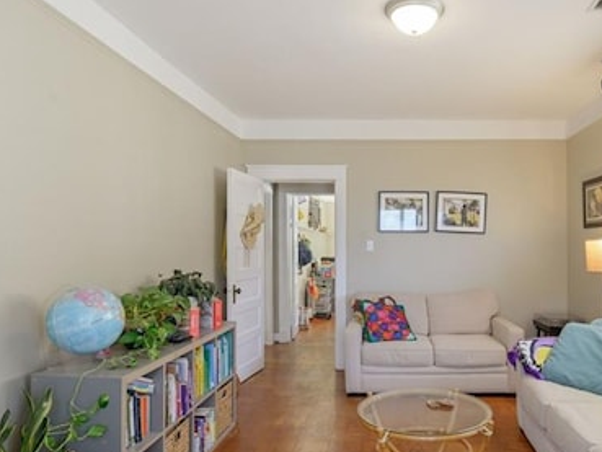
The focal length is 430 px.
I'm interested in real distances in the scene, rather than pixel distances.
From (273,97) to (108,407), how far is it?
270 cm

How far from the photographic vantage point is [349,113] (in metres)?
4.14

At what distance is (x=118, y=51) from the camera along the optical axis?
2.71m

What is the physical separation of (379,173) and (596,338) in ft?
8.50

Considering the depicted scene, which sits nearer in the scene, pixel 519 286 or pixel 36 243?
pixel 36 243

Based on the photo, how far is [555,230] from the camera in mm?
3921

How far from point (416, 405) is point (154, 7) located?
255 cm

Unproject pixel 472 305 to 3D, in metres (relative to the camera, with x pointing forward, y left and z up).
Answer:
(3.81, -1.62, -0.75)

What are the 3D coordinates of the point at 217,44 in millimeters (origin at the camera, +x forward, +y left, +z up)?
(2893, 462, 1087)

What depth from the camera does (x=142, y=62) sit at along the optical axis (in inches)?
116

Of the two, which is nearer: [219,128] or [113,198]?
[113,198]

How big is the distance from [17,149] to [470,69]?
2578mm

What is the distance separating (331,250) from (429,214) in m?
4.92

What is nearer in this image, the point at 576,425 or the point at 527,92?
the point at 576,425

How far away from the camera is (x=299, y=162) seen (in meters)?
4.48

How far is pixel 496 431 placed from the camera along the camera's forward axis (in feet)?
8.61

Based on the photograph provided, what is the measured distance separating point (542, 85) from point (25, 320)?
347 cm

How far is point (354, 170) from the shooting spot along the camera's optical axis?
4353 millimetres

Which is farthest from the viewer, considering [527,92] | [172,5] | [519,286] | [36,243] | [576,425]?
[519,286]

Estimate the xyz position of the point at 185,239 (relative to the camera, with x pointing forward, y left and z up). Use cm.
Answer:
(344, 81, -11)

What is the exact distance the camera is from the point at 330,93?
3616 millimetres

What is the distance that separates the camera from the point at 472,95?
340 centimetres

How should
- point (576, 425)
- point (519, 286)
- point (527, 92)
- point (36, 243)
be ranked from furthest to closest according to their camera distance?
point (519, 286) > point (527, 92) > point (36, 243) > point (576, 425)
